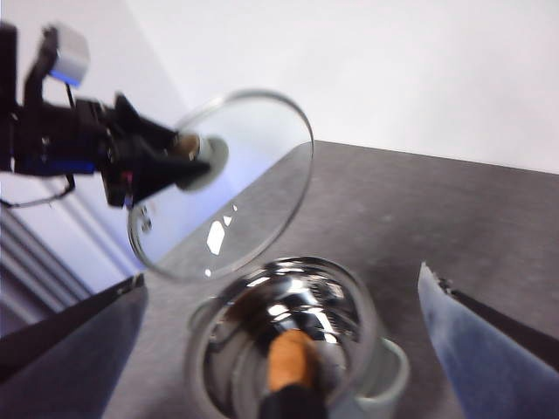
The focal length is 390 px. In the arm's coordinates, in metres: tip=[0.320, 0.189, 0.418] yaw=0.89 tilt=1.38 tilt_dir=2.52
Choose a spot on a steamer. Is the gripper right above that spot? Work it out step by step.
Steamer: pixel (371, 328)
Spot straight below the gripper: below the picture
Gap right in the picture ≈ 0.018 m
Gap up in the picture ≈ 0.182 m
Picture right, in the arm's axes = (cos(yaw), sin(yaw)) = (cos(0.89), sin(0.89)) = (0.629, 0.777)
Picture up, in the arm's axes = (-sin(yaw), cos(yaw)) = (-0.777, 0.629)
Move = gap right × picture right + gap up × picture up = 0.018 × (0.629, 0.777) + 0.182 × (-0.777, 0.629) = (-0.130, 0.128) m
Target = tip + move = (0.320, 0.189) + (-0.130, 0.128) = (0.190, 0.317) m
Distance to move = √((-0.130)² + 0.128²) = 0.182 m
Lined up (within 0.02 m)? 0.182 ≥ 0.02, so no
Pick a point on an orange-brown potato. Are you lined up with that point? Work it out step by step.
Orange-brown potato: pixel (293, 360)
Spot straight below the gripper: below the picture
Gap right in the picture ≈ -0.084 m
Gap up in the picture ≈ 0.205 m
Picture right, in the arm's axes = (cos(yaw), sin(yaw)) = (cos(0.89), sin(0.89)) = (0.629, 0.777)
Picture up, in the arm's axes = (-sin(yaw), cos(yaw)) = (-0.777, 0.629)
Move = gap right × picture right + gap up × picture up = -0.084 × (0.629, 0.777) + 0.205 × (-0.777, 0.629) = (-0.212, 0.064) m
Target = tip + move = (0.320, 0.189) + (-0.212, 0.064) = (0.108, 0.253) m
Distance to move = √((-0.212)² + 0.064²) = 0.221 m
Lined up (within 0.02 m)? 0.221 ≥ 0.02, so no
